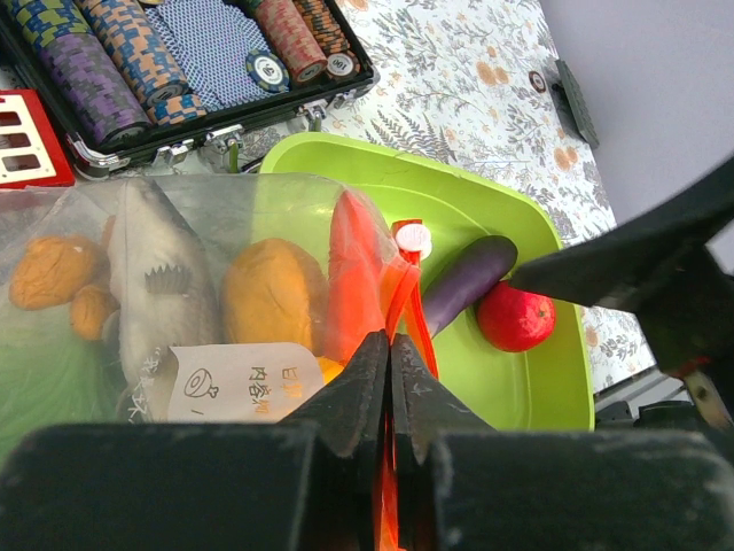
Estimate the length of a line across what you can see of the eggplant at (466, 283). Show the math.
Physical span ~ 4.5 cm
Edge pixels: (449, 265), (480, 297)
Span in pixels = sqrt((480 - 449)**2 + (297 - 265)**2) = 45 px
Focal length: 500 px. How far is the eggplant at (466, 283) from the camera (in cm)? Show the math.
Distance = focal length * physical span / span in pixels = 500 * 4.5 / 45 = 50.0 cm
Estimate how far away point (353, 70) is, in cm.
49.4
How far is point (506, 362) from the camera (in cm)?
54.8
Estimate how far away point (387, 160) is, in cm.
41.5
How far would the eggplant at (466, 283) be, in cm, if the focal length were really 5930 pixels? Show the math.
Distance = focal length * physical span / span in pixels = 5930 * 4.5 / 45 = 593.0 cm
